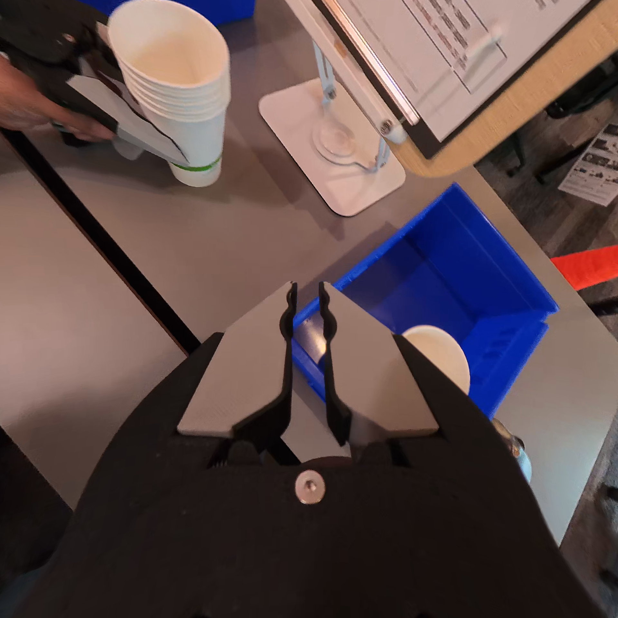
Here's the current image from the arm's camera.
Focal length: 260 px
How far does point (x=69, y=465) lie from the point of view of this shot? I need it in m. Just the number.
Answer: 0.249
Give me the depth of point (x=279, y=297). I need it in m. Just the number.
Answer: 0.117
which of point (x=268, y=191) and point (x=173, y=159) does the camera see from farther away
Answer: point (x=268, y=191)
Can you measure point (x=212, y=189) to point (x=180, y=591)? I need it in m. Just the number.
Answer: 0.386
